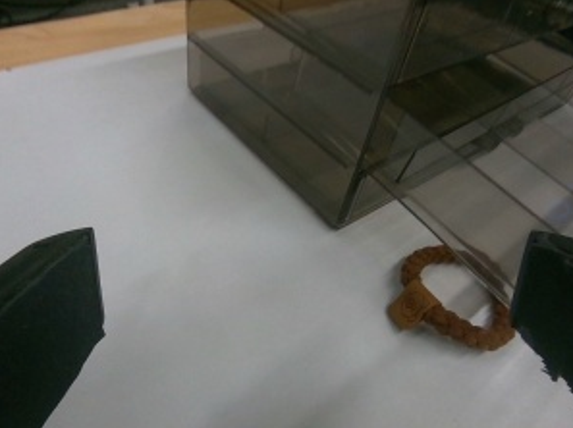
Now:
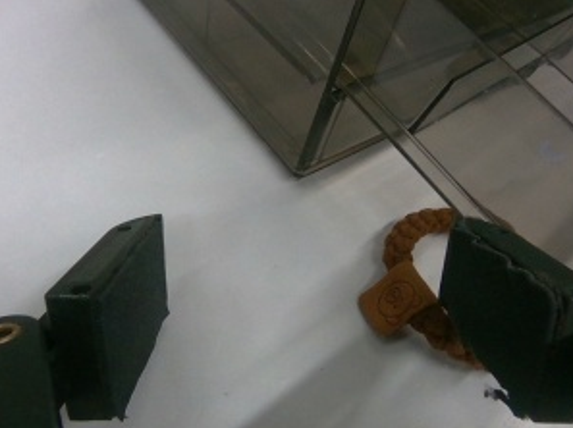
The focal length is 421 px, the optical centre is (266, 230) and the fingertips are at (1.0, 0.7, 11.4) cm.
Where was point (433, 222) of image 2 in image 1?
[432, 255]
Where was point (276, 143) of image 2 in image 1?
[319, 206]
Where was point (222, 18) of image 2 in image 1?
[274, 123]
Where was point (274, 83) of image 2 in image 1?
[313, 165]
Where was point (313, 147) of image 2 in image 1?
[346, 208]
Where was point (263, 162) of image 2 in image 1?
[310, 220]
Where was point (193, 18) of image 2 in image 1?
[253, 124]
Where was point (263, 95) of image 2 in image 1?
[306, 174]
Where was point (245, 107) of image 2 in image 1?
[295, 182]
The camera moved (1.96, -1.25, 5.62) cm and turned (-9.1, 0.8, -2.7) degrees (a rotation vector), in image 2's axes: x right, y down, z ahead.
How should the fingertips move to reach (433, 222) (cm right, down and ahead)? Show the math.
Match in image 1: (432, 255)
Lens distortion: small
Without the rotation = (432, 255) rotated by (9.1, -0.8, 2.7) degrees = (426, 196)
Shift in y = 196 - 222 = -26 px
Pixels from centre = 196 - 230 = -34 px
Depth = (focal length * move down - pixels from centre * move ahead) / shift = (421 * (-1.25) - (-34) * 5.62) / (-26) = (-526.25 - (-191.08)) / (-26) = -335.17 / (-26) = 12.9 cm
Right of the camera = (x - centre x) * depth / focal length = (433 - 266) * 12.9 / 421 = 5.1 cm
Down from the camera = (y - centre y) * depth / focal length = (222 - 230) * 12.9 / 421 = -0.2 cm
Offset = (right, down, depth) - fingertips = (5.1, -0.2, 12.9) - (1.0, 0.7, 11.4) = (4.1, -0.9, 1.5) cm
Between the fingers? no
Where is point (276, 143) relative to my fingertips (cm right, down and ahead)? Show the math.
Match in image 1: (319, 206)
Lens distortion: small
Without the rotation = (319, 206) rotated by (9.1, -0.8, 2.7) degrees = (317, 140)
Shift in x = 317 - 276 = 41 px
Pixels from centre = 317 - 266 = 51 px
Depth = (focal length * move right - pixels from centre * move ahead) / shift = (421 * 1.96 - 51 * 5.62) / 41 = (825.16 - 286.62) / 41 = 538.54 / 41 = 13.1 cm
Right of the camera = (x - centre x) * depth / focal length = (276 - 266) * 13.1 / 421 = 0.3 cm
Down from the camera = (y - centre y) * depth / focal length = (143 - 230) * 13.1 / 421 = -2.7 cm
Offset = (right, down, depth) - fingertips = (0.3, -2.7, 13.1) - (1.0, 0.7, 11.4) = (-0.7, -3.4, 1.7) cm
Between the fingers? no
